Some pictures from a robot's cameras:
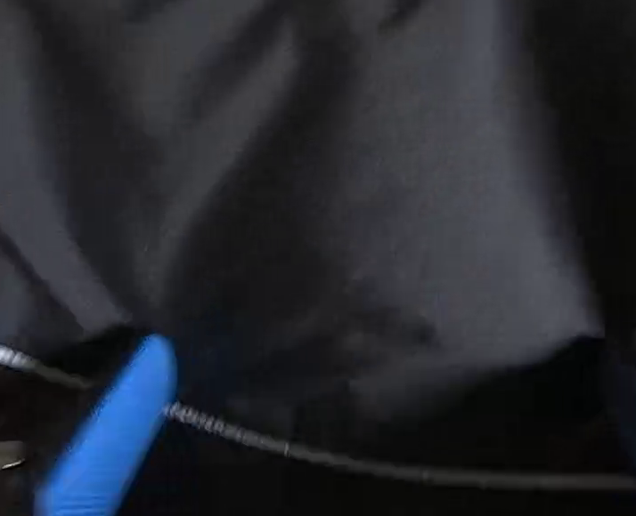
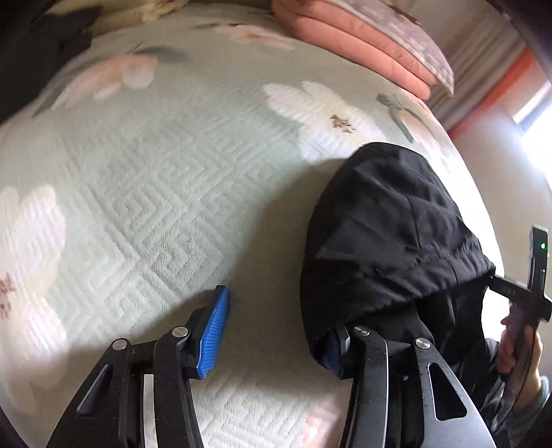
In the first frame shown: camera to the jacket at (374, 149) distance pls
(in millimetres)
Depth: 101 mm.
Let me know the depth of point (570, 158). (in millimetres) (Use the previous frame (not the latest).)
Its depth is about 101 mm.
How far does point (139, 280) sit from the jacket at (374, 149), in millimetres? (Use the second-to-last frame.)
55 mm
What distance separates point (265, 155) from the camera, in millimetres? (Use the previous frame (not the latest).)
Point (265, 155) sits about 106 mm away.
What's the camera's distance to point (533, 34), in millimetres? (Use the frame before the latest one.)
Around 102 mm.
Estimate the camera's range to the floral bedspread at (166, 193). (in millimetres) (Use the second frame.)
Roughly 148 mm.
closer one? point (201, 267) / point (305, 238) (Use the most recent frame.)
Point (201, 267) is nearer.
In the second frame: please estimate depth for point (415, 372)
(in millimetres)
It's roughly 50 mm from the lens.
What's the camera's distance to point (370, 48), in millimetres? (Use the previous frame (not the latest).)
It's 102 mm away.
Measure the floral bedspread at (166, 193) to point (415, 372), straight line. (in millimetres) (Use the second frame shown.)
Estimated: 183 mm.
